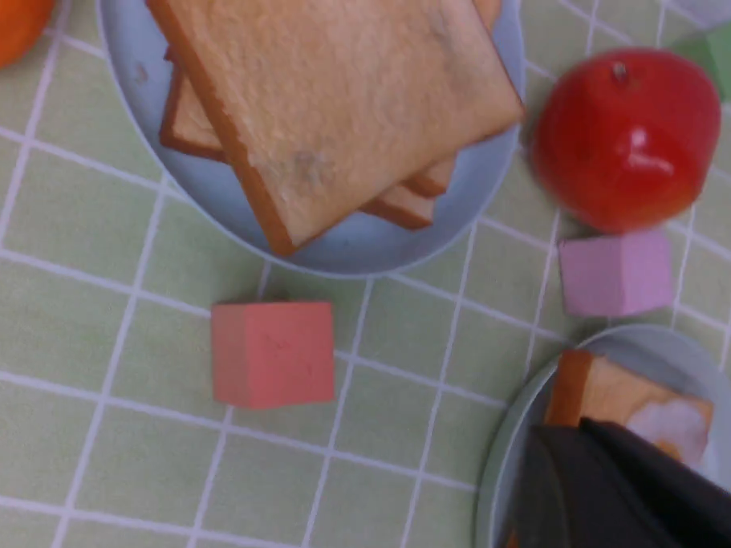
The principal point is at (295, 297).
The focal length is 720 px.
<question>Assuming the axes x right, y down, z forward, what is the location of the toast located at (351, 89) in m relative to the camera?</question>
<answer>(0.018, -0.070, 0.244)</answer>
